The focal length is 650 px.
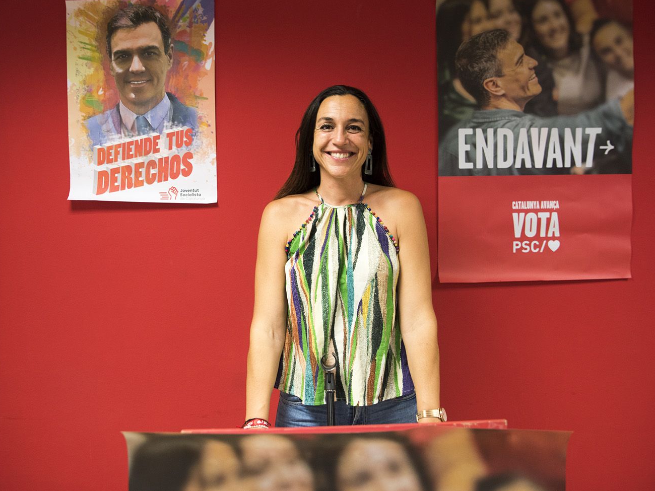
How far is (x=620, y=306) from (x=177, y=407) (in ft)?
5.29

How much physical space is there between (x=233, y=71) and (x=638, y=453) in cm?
197

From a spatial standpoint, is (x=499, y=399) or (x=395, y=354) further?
(x=499, y=399)

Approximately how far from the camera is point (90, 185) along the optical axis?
227 centimetres

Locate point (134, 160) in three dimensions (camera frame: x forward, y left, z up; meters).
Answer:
(2.26, 0.66, 0.29)

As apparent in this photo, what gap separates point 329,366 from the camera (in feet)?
5.18

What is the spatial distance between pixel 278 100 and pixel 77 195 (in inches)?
30.0

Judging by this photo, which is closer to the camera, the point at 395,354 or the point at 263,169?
the point at 395,354

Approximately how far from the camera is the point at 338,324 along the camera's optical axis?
171 centimetres

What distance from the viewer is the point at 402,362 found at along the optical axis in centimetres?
177

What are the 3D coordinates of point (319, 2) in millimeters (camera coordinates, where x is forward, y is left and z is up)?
(2230, 26, 831)

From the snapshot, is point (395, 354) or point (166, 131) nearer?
point (395, 354)

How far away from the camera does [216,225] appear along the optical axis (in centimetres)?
227

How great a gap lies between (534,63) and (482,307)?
865 mm

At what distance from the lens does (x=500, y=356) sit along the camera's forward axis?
2.30 meters

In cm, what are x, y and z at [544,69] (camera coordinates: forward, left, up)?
(223, -75, 61)

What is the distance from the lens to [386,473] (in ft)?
3.36

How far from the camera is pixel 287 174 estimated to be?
226cm

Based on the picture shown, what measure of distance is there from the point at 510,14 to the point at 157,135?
4.18 feet

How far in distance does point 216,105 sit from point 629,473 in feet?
6.44

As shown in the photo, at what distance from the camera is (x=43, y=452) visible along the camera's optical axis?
2336 mm
